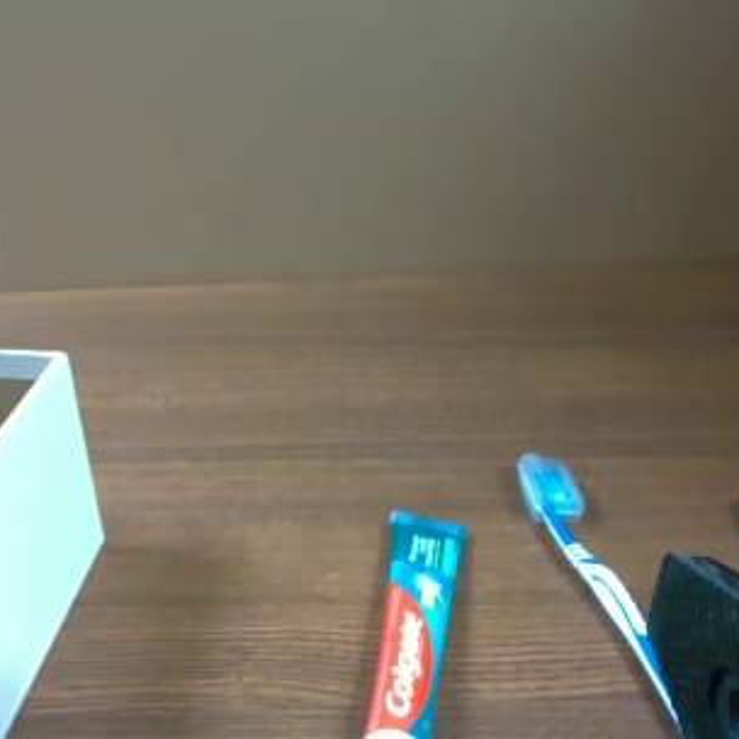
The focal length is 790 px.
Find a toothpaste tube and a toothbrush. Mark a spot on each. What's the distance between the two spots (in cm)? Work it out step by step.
Toothpaste tube: pixel (429, 540), depth ≈ 34.8 cm
Toothbrush: pixel (553, 494), depth ≈ 37.2 cm
Gap in the image plane ≈ 6.4 cm
Depth gap = 37.2 − 34.8 = 2.4 cm
Distance = √(gap in the image plane² + depth gap²) = √(6.4² + 2.4²) = 6.8 cm
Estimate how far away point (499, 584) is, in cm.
33.6
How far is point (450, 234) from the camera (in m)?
0.621
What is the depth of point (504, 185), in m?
0.604
